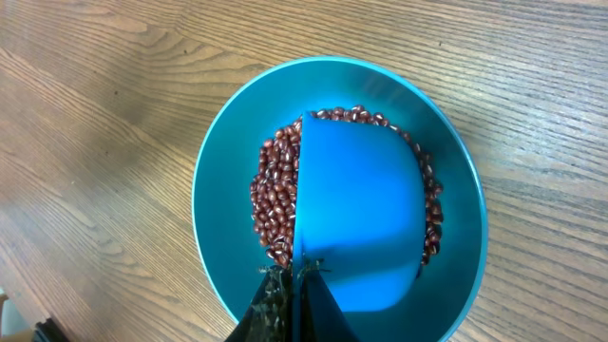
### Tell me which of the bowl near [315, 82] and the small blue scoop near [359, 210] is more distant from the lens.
the bowl

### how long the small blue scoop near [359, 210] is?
about 2.7 inches

